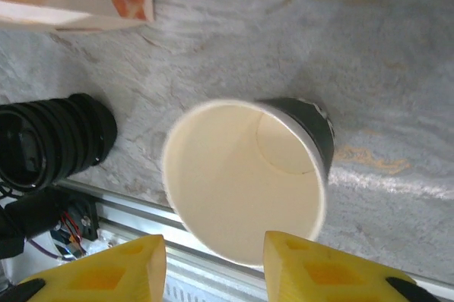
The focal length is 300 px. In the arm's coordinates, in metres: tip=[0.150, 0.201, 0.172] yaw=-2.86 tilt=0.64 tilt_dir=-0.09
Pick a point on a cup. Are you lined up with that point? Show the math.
Cup: pixel (231, 197)
Spot straight below the gripper: (335, 141)
Offset right in the picture ≈ -0.043 m
Offset up in the picture ≈ -0.025 m
Picture right, in the arm's axes = (cos(yaw), sin(yaw)) = (cos(-2.86), sin(-2.86)) = (-0.961, -0.278)
Picture up, in the arm's axes = (-sin(yaw), cos(yaw)) = (0.278, -0.961)
Move = offset right × picture right + offset up × picture up = -0.043 × (-0.961, -0.278) + (-0.025) × (0.278, -0.961) = (0.034, 0.036) m
New position = tip + move = (0.150, 0.201) + (0.034, 0.036) = (0.184, 0.237) m
Length of the move = √(0.034² + 0.036²) = 0.050 m
Lined up (within 0.02 m)? 0.050 ≥ 0.02, so no
